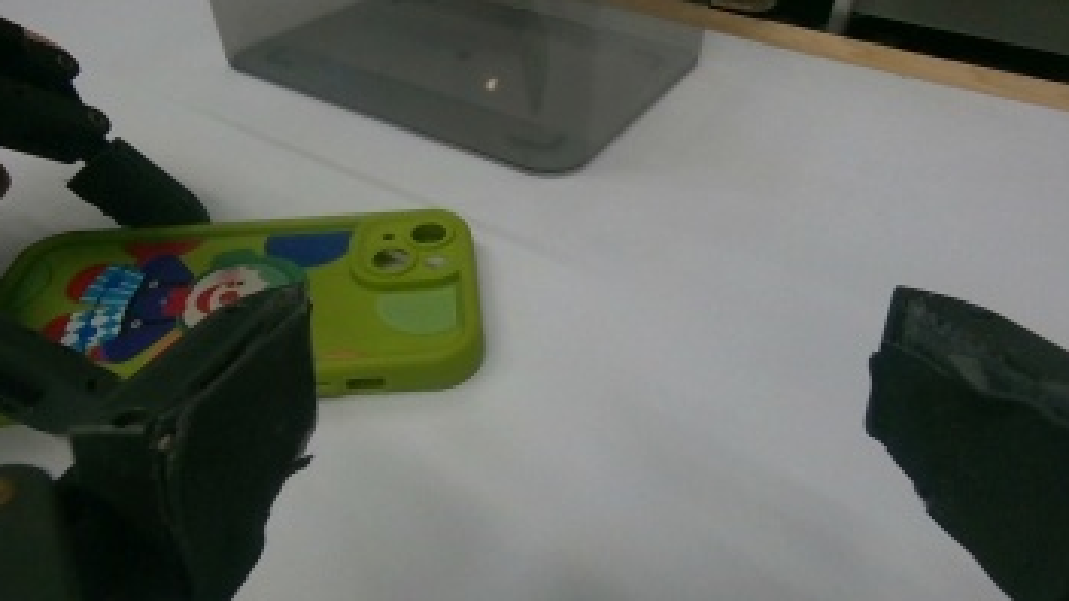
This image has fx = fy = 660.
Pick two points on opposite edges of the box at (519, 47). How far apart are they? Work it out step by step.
Physical size ~ 24.7 cm
Edge pixels: (226, 47), (696, 47)
Apparent size = 696 - 226 = 470 px
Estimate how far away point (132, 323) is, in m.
0.198
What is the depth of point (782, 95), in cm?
34.1
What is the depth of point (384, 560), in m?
0.156
